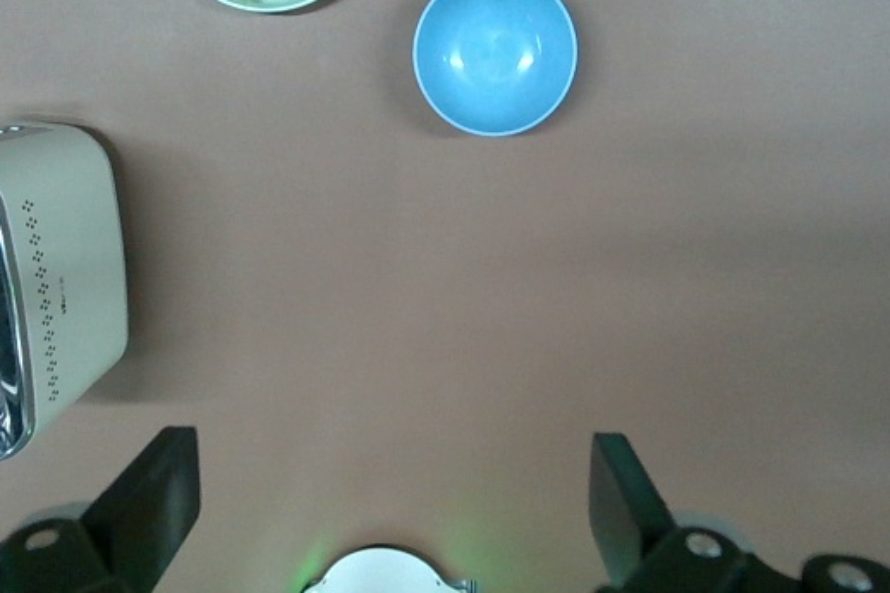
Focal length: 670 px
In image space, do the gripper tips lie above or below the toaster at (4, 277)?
The gripper tips appear below the toaster at (4, 277) in the photo.
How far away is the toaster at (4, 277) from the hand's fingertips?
438 mm away.
